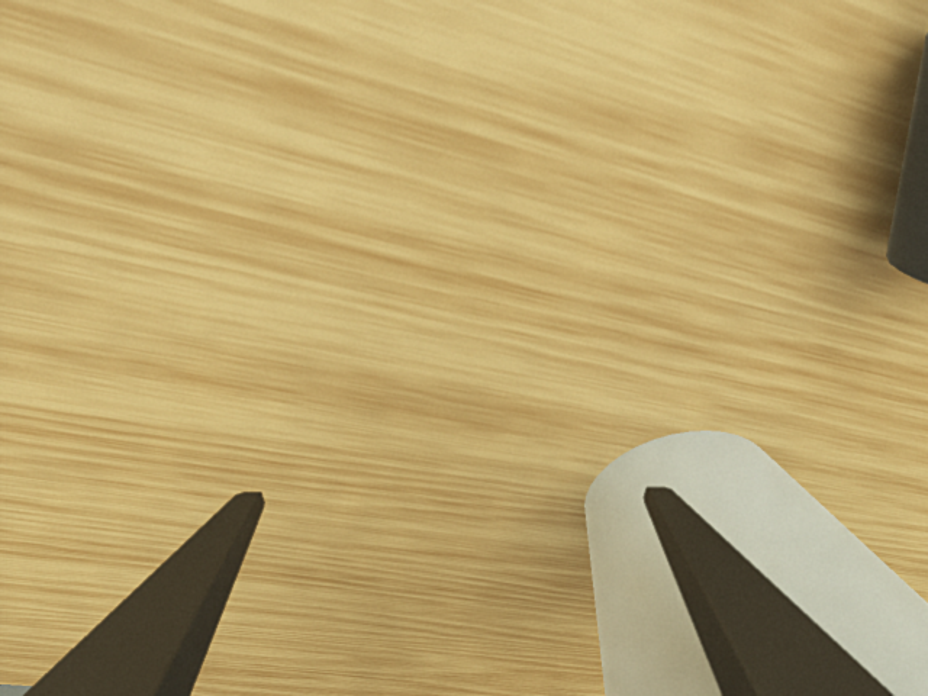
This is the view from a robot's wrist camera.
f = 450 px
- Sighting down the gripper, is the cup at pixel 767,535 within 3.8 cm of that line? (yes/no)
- no
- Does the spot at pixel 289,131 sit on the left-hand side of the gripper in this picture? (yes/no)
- yes
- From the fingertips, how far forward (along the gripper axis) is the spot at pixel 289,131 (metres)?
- Approximately 0.035 m.
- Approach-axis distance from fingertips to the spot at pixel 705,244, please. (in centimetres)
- 3.8 cm.
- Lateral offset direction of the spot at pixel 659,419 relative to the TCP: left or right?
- I'm going with right.
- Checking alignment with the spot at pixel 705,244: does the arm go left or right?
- Easy: right.
